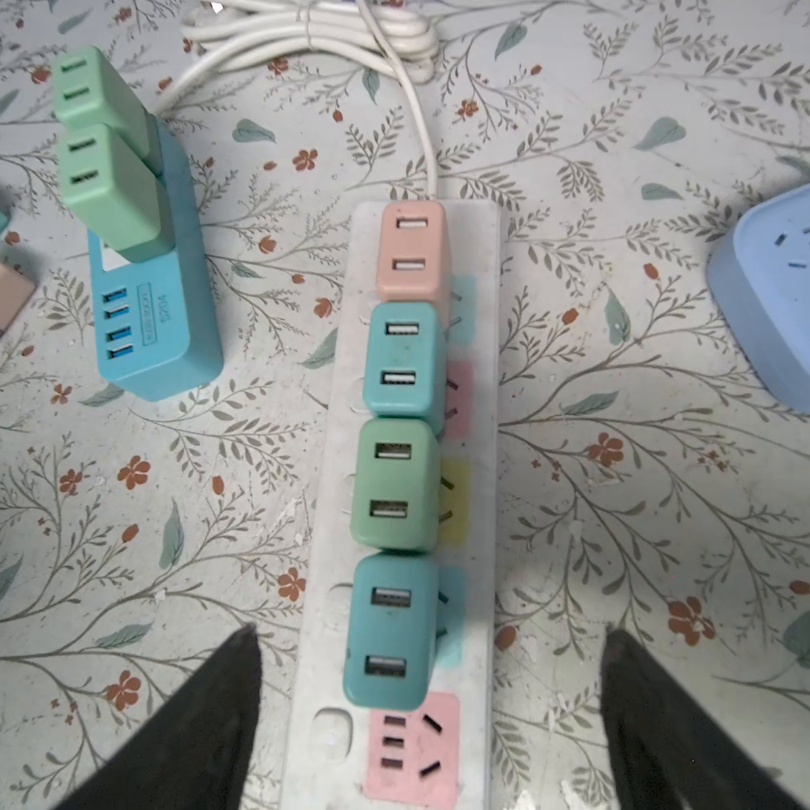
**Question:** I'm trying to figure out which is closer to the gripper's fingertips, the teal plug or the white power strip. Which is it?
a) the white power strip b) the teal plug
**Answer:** b)

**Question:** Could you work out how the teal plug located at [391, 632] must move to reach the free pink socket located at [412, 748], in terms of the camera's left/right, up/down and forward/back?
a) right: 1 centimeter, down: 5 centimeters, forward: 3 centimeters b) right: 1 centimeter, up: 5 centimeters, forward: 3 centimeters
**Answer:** a)

